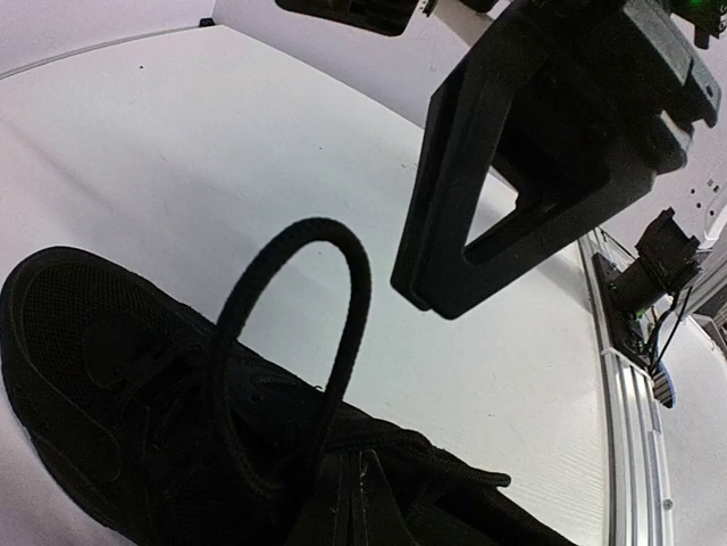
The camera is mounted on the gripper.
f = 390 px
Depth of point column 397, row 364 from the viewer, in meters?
About 0.246m

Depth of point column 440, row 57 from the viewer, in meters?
About 0.511m

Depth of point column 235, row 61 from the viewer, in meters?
About 0.462m

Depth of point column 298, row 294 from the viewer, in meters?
About 0.251m

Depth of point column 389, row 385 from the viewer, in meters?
About 0.233m

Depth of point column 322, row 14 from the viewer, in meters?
About 0.117m

